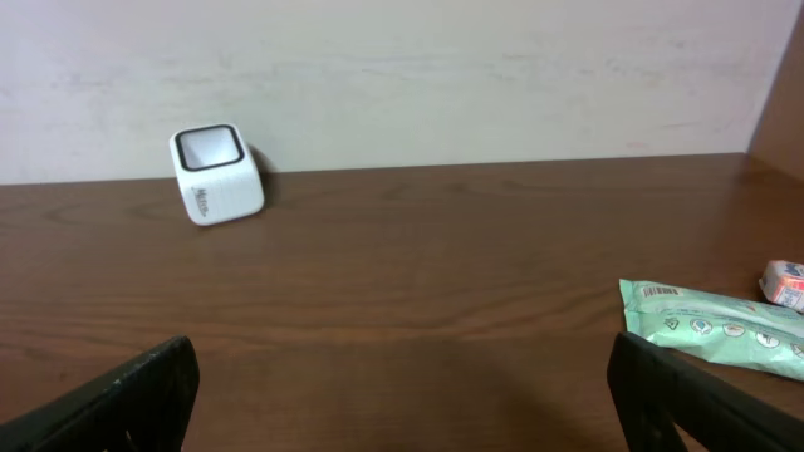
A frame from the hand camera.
**What's the approach distance from the fingertips to the mint packet?**
About 15.9 centimetres, forward only.

**Sideways distance, fingertips to the mint packet?**
Something like 23.8 centimetres to the right.

